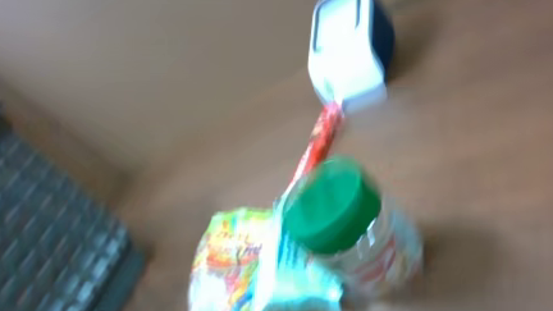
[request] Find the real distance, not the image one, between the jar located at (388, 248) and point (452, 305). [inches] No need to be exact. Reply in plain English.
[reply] It comes to 2 inches.
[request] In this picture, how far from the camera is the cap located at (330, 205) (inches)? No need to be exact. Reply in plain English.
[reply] It's 10 inches away.
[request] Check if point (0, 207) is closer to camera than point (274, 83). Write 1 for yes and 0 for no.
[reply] 1
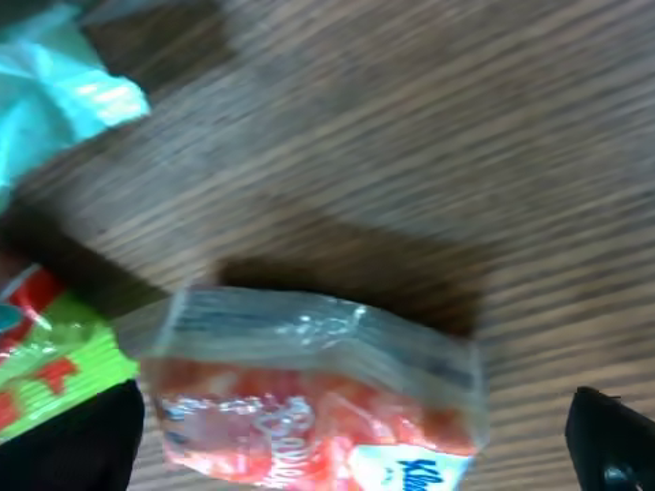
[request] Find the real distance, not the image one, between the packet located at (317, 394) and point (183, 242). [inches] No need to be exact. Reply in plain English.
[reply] It comes to 2 inches.
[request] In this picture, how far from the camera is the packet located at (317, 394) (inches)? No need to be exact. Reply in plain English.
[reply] It's 3 inches away.
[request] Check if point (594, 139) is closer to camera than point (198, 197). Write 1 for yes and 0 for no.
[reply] 1
